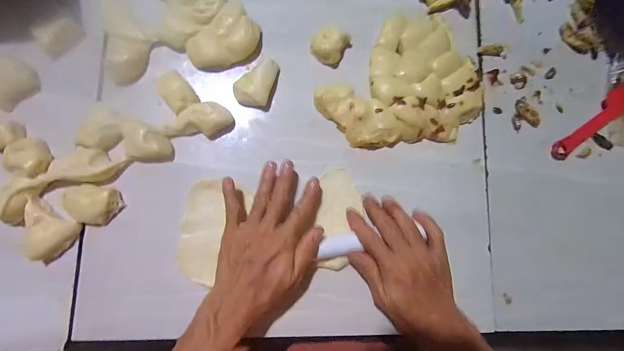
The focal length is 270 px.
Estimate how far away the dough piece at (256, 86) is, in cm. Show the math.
Edge pixels: (265, 58), (249, 107)
Actual span ≈ 6.5 cm
Span in pixels = √((265 − 249)² + (107 − 58)²) = 52 px
Distance from the camera = focal length × actual span ÷ span in pixels = 270 × 6.5 ÷ 52 = 33.8 cm
